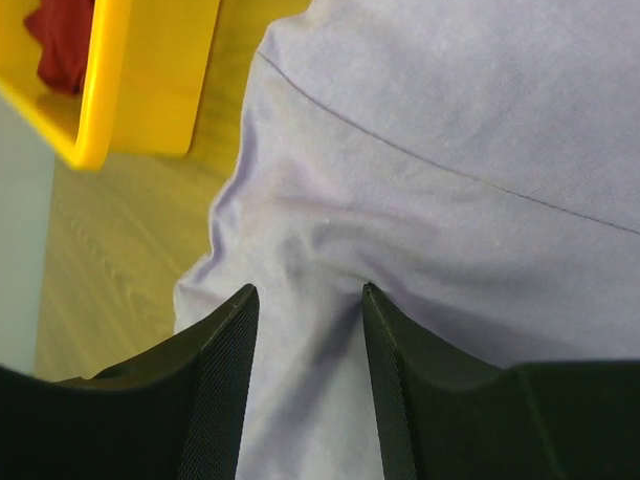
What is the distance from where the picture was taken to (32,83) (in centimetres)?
35.8

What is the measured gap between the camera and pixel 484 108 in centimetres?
12.0

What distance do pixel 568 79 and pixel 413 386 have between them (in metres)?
0.091

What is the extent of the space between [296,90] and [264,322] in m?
0.102

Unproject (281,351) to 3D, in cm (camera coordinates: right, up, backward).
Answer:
(-1.7, -4.8, -17.9)

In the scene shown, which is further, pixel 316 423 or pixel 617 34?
pixel 316 423

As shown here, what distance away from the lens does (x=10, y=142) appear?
0.476 m

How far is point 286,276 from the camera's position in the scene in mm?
175

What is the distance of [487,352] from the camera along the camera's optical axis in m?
0.122

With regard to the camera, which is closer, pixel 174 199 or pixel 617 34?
pixel 617 34

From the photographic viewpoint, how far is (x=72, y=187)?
1.349 ft

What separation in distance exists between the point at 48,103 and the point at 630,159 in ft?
1.109

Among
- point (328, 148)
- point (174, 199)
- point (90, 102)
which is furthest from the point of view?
point (174, 199)

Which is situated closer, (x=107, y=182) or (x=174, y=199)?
(x=174, y=199)

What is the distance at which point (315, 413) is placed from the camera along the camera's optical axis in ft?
0.552

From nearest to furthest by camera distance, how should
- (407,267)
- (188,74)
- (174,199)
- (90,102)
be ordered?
(407,267), (90,102), (188,74), (174,199)

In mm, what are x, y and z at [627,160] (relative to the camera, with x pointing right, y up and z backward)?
(74, 19, -97)

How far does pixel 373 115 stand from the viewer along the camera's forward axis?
0.485ft

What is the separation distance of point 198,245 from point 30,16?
33.7 cm

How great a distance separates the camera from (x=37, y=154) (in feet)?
1.630

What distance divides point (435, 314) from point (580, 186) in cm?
5.7

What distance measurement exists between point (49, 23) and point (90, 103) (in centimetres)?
23.5

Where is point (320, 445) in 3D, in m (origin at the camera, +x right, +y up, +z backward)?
(0.000, -0.084, -0.166)
